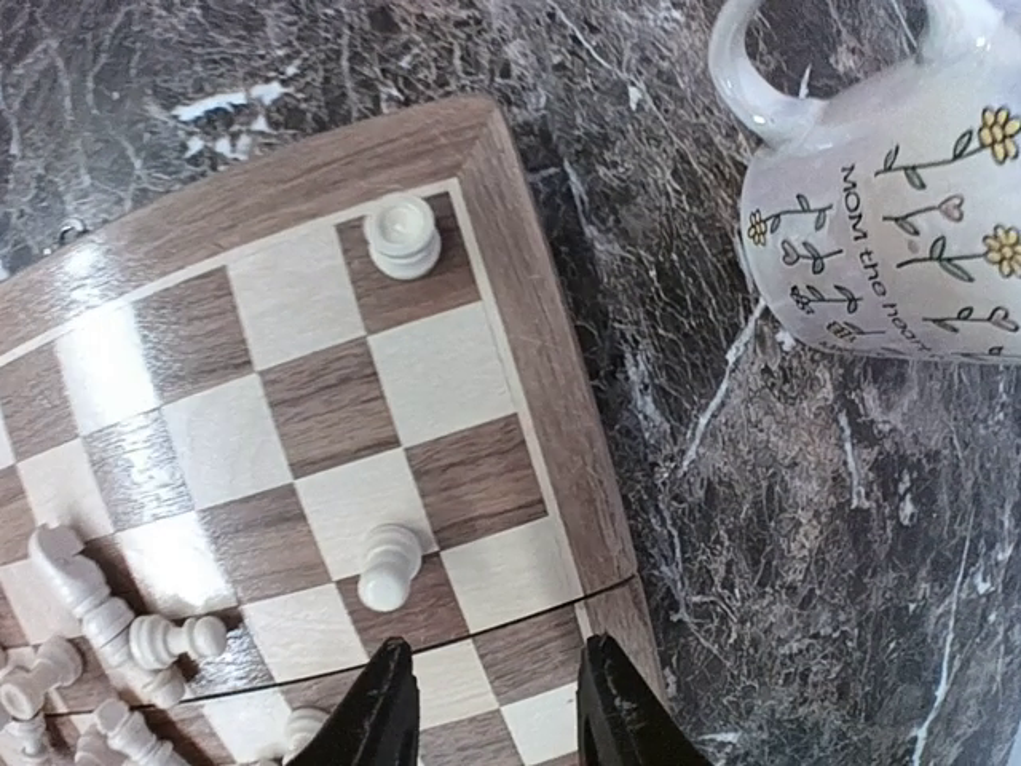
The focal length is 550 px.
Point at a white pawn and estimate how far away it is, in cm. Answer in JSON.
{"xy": [388, 567], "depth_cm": 11.8}
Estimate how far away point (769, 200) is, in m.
0.14
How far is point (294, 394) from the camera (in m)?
0.13
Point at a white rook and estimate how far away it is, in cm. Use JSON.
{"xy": [402, 235], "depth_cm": 10.4}
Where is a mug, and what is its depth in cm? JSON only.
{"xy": [894, 208], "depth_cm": 9.6}
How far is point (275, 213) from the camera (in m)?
0.13
